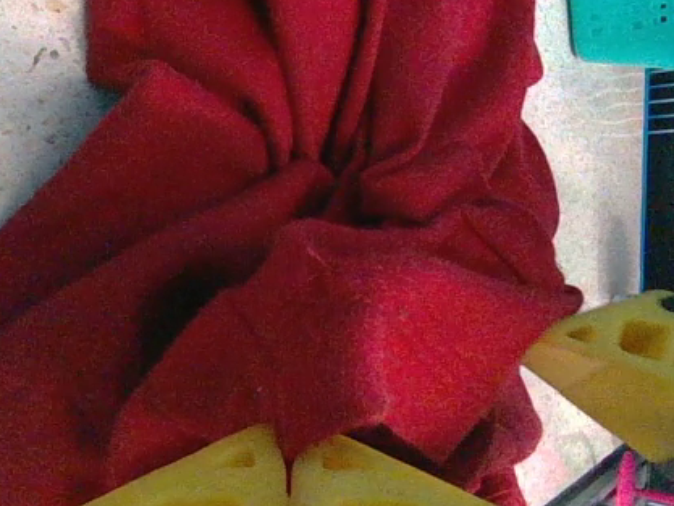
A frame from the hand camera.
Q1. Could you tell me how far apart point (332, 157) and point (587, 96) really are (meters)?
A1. 0.401 meters

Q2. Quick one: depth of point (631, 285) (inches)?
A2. 26.1 inches

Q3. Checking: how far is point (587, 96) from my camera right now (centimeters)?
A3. 51.6 centimeters

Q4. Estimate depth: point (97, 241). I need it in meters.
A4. 0.137 meters

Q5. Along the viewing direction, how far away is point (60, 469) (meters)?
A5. 0.125 meters

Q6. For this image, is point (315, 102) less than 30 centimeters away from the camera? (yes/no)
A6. yes

